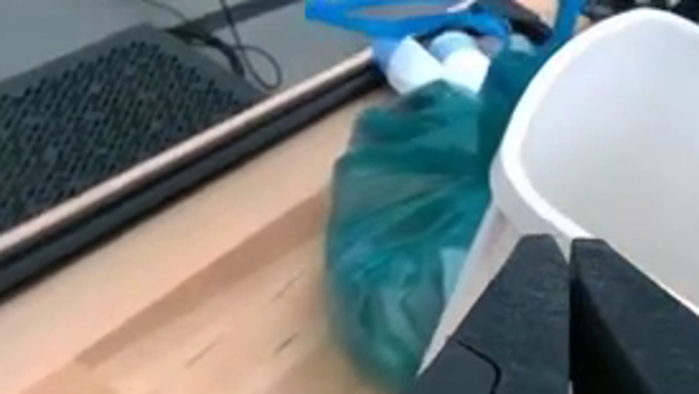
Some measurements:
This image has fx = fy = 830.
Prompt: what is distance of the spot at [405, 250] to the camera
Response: ~47.4 cm

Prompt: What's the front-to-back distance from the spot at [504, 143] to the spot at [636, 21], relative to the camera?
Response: ~7.1 cm

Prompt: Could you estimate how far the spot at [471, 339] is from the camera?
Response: ~7.5 cm

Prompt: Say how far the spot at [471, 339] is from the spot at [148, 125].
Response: ~96.5 cm

